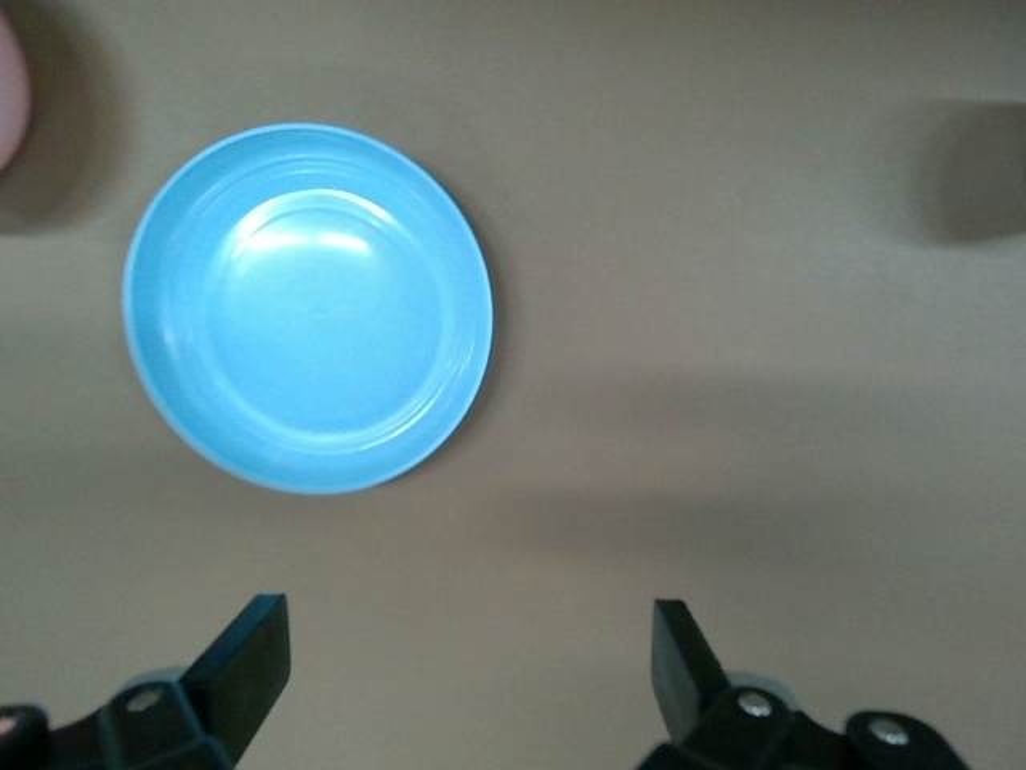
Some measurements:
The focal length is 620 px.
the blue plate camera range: 13.9in
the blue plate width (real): 8.0in
